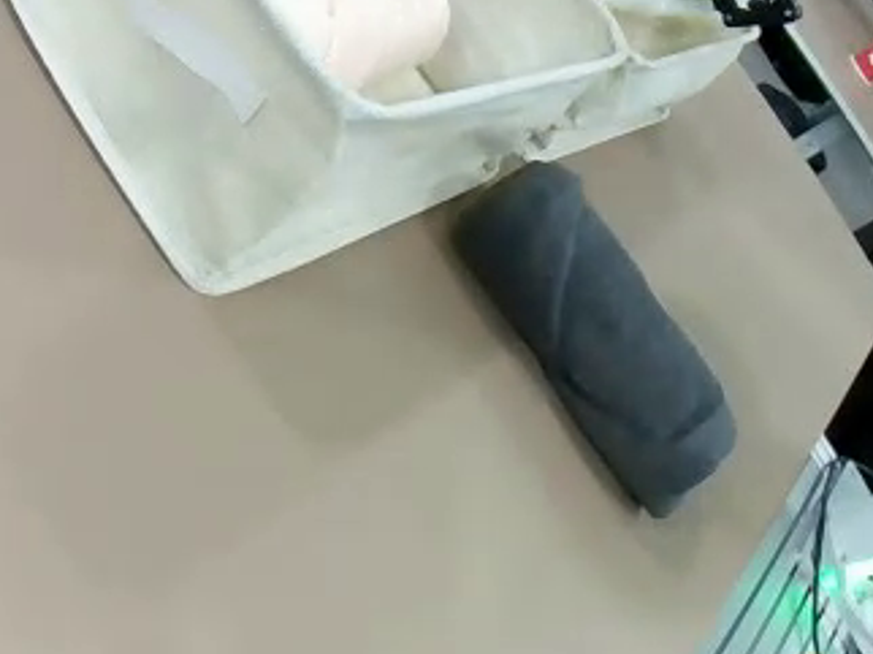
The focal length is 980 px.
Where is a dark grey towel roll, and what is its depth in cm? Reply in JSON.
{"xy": [638, 389], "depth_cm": 55.5}
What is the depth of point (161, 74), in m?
0.41
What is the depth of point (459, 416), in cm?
52.8
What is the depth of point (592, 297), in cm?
55.0
